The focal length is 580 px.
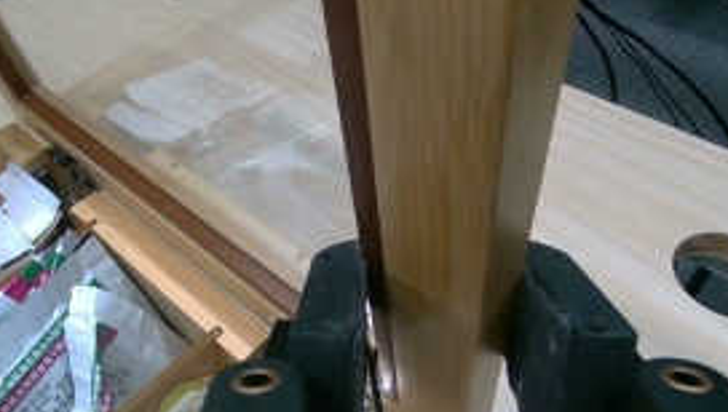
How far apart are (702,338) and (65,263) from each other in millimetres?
247

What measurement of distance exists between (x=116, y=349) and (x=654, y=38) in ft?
5.27

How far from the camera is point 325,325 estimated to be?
73 millimetres

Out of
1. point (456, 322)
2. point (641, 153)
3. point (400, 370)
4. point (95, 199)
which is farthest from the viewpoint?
point (641, 153)

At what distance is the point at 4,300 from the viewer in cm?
18.7

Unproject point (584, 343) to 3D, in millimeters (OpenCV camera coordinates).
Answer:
(27, 17, 69)

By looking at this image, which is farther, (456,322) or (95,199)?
(95,199)

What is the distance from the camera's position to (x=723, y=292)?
27.6 cm

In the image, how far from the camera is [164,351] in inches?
7.45

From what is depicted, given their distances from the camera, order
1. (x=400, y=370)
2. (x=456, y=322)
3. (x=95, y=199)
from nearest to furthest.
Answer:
(x=456, y=322), (x=400, y=370), (x=95, y=199)

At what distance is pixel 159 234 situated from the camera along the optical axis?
0.20 meters

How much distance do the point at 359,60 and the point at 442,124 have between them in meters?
0.01

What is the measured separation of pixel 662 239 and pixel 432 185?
24.8cm

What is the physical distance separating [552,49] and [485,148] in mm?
12

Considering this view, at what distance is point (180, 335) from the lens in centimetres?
19.2

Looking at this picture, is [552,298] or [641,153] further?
[641,153]

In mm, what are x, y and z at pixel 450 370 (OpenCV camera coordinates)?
(14, 27, 92)

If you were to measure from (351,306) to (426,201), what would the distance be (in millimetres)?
17

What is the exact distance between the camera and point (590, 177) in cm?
30.9

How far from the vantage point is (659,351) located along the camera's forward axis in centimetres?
23.6

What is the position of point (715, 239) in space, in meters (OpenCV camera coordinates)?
(0.173, 0.016, 0.278)

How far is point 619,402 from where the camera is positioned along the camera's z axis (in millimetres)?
71

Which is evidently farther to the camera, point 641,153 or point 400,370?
point 641,153
